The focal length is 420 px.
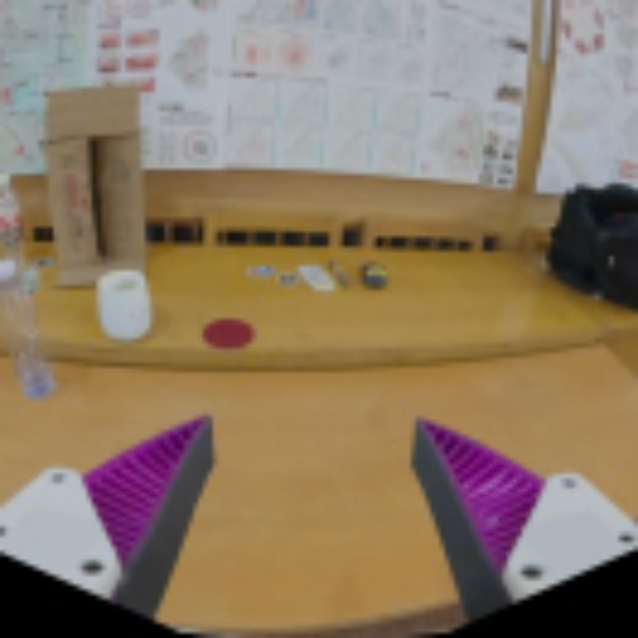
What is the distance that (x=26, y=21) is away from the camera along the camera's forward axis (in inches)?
26.59

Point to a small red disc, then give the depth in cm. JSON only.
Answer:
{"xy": [229, 335], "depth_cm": 72.3}

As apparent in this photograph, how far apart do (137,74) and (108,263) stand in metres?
0.46

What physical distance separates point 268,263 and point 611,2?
55.95 inches

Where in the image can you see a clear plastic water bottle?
(26,316)

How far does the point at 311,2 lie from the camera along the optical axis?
2.617 feet

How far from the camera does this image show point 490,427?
64.1 cm

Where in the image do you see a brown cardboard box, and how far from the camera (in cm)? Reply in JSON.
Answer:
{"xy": [99, 176], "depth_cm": 81.0}

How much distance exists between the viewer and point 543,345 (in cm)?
82.2

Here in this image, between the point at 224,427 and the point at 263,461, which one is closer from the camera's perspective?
the point at 263,461

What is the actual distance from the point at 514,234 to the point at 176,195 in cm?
102.2

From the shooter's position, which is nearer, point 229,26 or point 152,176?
point 229,26

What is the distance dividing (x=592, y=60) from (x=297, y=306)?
3.917ft

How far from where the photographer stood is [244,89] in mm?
892

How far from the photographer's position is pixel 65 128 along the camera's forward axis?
0.69 m

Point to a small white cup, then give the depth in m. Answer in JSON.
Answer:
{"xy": [123, 306], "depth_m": 0.621}

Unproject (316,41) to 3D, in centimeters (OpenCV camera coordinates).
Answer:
(-0.4, -65.9, 85.3)

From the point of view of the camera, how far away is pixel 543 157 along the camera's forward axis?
3.537 feet

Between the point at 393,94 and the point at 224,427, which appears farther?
the point at 393,94

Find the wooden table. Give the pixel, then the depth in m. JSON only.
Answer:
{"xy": [306, 451], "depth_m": 0.582}

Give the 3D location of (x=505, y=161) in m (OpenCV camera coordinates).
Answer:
(0.546, -0.442, 1.084)

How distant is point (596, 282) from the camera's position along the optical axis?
955mm
